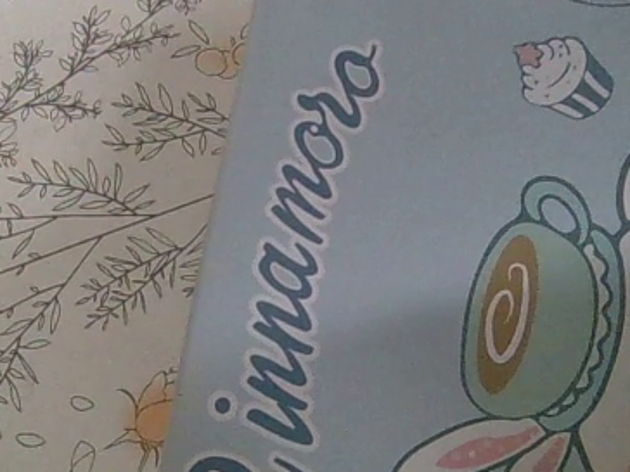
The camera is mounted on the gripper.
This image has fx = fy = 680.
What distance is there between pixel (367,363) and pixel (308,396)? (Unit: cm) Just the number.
1.0
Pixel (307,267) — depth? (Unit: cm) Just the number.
10.0
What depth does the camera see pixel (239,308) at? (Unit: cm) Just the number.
9.8
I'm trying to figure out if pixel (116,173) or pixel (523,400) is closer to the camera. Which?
pixel (523,400)
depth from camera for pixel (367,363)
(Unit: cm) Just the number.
9.7
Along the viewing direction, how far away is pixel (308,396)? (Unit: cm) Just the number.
9.5
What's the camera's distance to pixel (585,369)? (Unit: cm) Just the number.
9.8
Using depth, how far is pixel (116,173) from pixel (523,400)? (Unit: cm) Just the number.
13.0
